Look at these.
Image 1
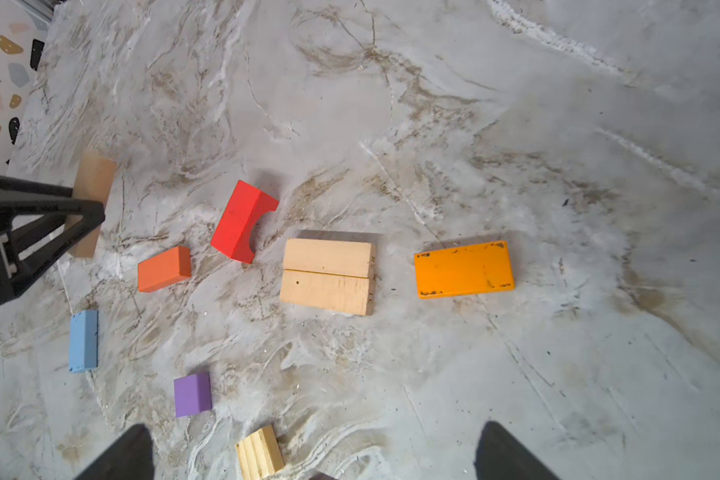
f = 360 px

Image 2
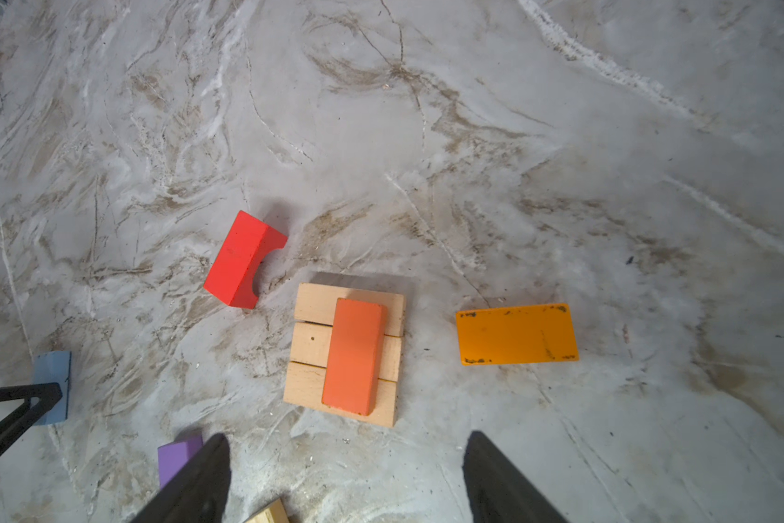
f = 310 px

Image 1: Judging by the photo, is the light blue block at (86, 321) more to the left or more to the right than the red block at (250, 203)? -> Left
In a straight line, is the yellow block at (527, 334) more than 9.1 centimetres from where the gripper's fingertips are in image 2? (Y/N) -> Y
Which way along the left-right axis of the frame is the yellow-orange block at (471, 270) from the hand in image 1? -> Right
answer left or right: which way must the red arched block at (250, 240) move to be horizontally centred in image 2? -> Right
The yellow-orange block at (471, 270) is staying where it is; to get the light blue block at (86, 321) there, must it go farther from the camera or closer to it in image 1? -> Closer
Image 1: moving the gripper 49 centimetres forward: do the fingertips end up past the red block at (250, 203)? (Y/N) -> Y
